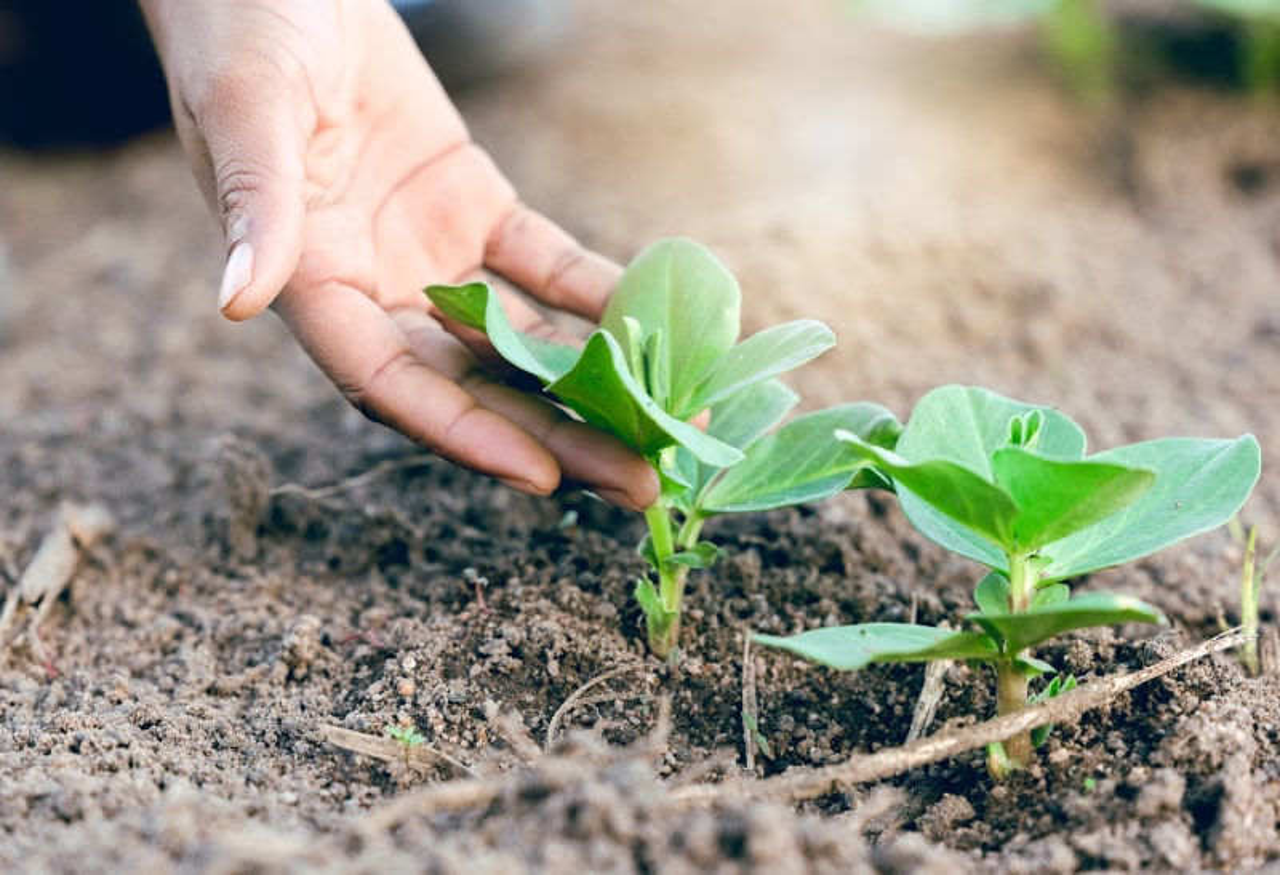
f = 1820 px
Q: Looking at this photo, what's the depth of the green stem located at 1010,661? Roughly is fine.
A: 40 centimeters.
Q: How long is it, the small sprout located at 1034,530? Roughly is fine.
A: 12 centimeters.
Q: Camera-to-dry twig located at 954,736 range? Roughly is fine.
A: 40 centimeters.
